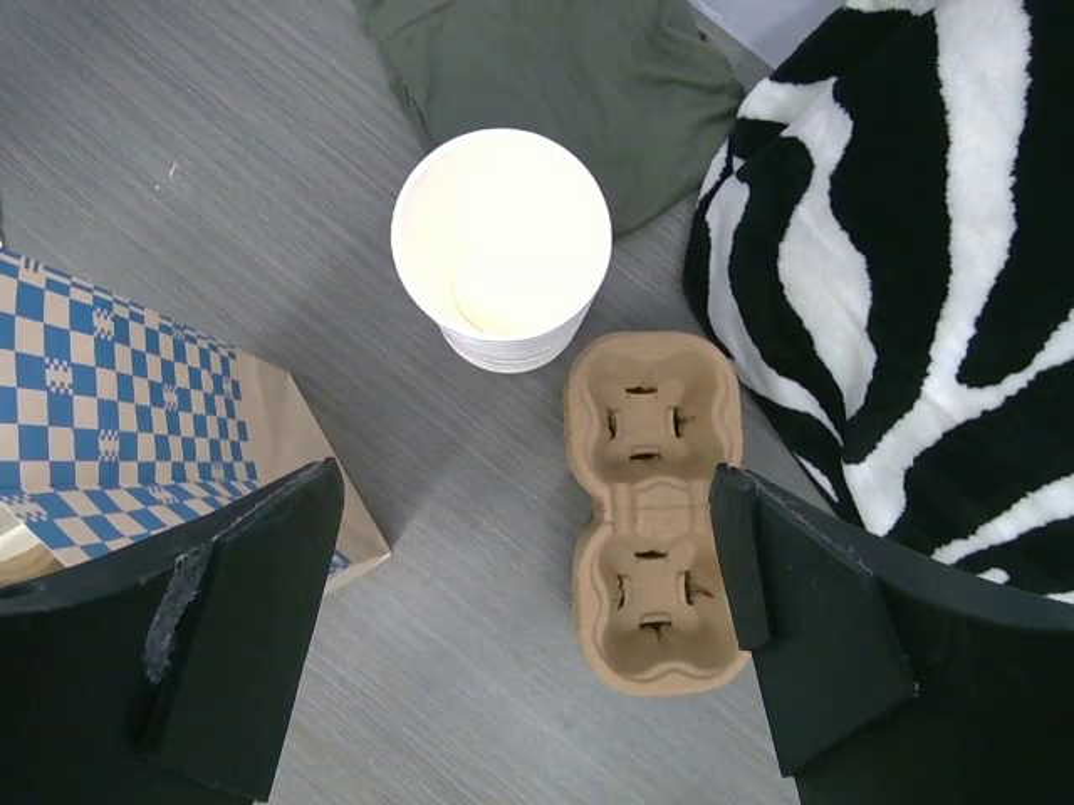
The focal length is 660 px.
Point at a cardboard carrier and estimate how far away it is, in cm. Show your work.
Pixel: (653, 503)
Edge pixels: (649, 333), (663, 695)
Apparent size = sqrt((663 - 649)**2 + (695 - 333)**2) = 362 px
Physical size ~ 21.2 cm
Distance from the camera = focal length * physical size / apparent size = 660 * 21.2 / 362 = 38.7 cm
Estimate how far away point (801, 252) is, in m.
0.379
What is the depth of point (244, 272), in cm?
48.0
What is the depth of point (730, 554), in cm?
14.4
